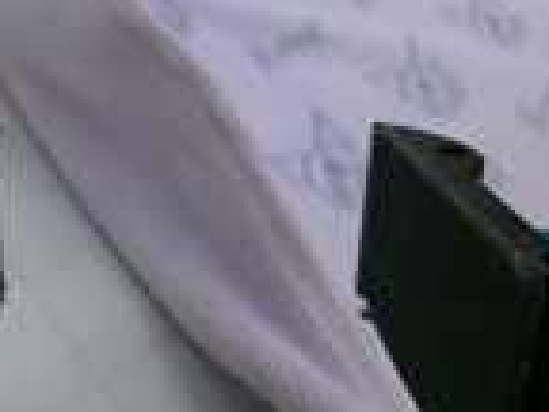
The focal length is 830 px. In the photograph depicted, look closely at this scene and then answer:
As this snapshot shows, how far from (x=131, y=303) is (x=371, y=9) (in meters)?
0.137

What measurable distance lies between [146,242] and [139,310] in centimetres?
1.3

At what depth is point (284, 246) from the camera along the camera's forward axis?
0.148 metres

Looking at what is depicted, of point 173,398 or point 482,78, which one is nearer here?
point 173,398

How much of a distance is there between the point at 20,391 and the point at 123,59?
66mm

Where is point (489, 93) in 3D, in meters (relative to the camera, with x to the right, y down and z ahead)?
(0.060, -0.033, 0.254)

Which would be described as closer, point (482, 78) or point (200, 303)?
point (200, 303)

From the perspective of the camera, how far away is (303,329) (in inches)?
5.57

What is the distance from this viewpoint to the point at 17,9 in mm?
170

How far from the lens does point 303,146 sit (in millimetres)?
208

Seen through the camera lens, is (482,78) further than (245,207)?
Yes

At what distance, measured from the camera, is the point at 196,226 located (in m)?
0.160

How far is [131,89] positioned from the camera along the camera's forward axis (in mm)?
161

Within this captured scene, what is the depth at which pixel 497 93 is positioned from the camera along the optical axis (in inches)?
10.06

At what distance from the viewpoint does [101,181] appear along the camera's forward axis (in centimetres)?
16.6

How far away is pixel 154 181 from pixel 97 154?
0.047 ft

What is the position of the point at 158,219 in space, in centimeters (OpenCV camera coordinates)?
(-2.3, 0.3, 16.2)

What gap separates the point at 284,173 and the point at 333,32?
0.060 metres

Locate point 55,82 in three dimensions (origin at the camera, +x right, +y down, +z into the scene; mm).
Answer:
(-46, -26, 168)

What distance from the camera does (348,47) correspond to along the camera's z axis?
0.780 feet

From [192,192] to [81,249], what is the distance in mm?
25
